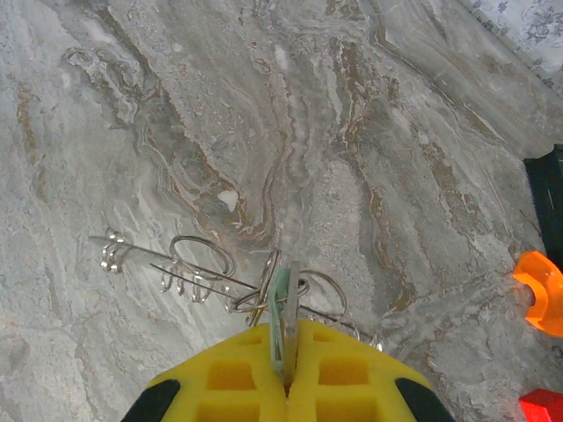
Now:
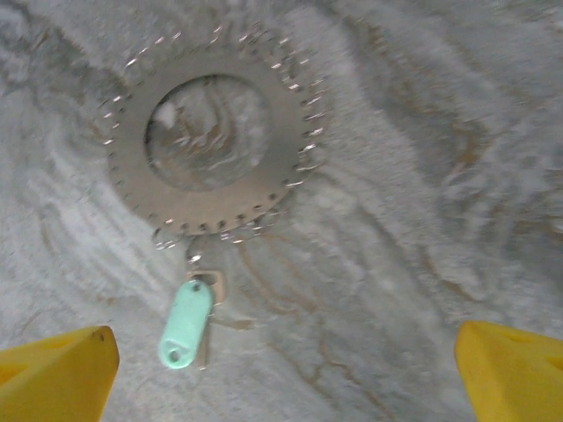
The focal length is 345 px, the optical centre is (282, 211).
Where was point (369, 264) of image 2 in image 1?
hidden
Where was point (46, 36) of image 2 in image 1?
[155, 94]
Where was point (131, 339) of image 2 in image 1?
[165, 352]
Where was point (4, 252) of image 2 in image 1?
[83, 257]
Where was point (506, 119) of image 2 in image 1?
[428, 289]
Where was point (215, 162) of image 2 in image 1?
[254, 249]
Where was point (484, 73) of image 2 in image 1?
[427, 256]
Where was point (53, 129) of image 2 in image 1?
[143, 174]
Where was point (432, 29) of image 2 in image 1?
[410, 214]
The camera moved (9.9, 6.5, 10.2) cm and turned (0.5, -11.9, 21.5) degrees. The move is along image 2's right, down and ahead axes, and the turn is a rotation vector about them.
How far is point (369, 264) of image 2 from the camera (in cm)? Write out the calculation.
Same point in image 1: hidden, so can't triangulate
Depth ≈ 19.2 cm
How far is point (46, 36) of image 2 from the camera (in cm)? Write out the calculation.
Same point in image 1: (155, 94)
Lens distortion: small
Corrected for the turn = (155, 94) rotated by (-0.5, 11.9, -21.5) degrees = (200, 143)
Disparity in x = 200 − 46 = 154 px
Pixels from centre = 200 − 282 = -82 px
Depth = (focal length × move right − pixels from centre × move ahead) ÷ disparity = (345 × 9.9 − (-82) × 10.2) ÷ 154 = (3415.5 − (-836.4)) ÷ 154 = 4251.9 ÷ 154 = 27.6 cm
